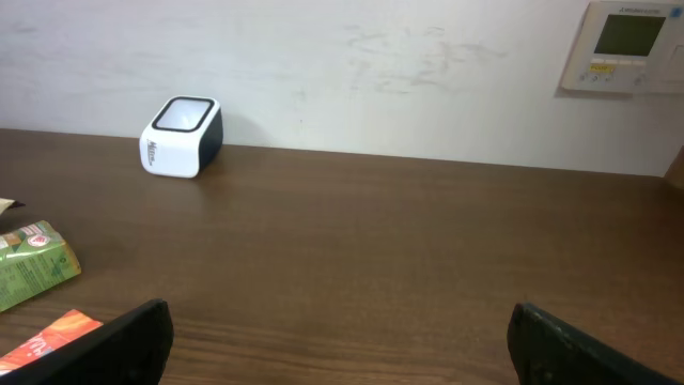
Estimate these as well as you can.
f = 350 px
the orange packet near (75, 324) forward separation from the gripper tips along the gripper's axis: 4.5 in.
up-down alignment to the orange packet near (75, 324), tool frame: 4.8 in down.
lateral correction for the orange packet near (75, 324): Left.
